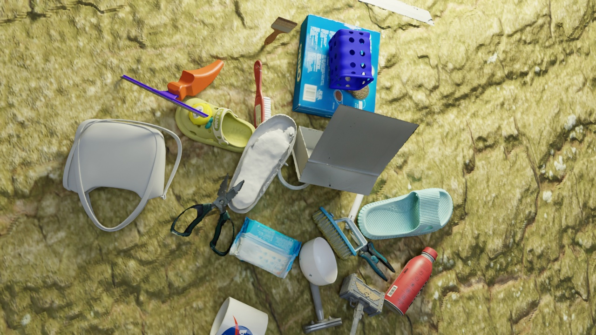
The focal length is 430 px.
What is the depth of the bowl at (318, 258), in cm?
96.0
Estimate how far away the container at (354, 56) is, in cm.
98.4
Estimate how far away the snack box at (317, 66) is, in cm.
105.2
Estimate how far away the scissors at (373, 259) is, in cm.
103.5
